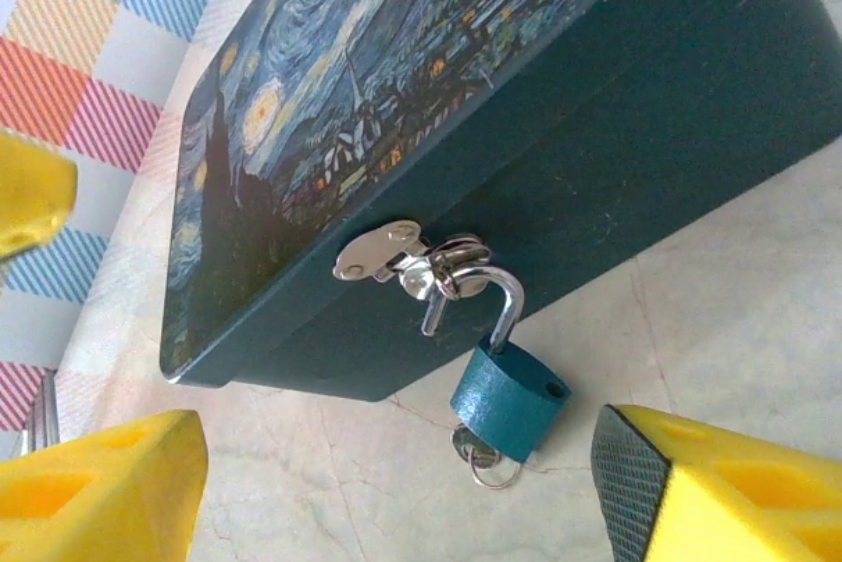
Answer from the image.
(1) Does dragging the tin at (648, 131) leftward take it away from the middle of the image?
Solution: no
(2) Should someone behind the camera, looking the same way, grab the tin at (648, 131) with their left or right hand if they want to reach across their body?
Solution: left
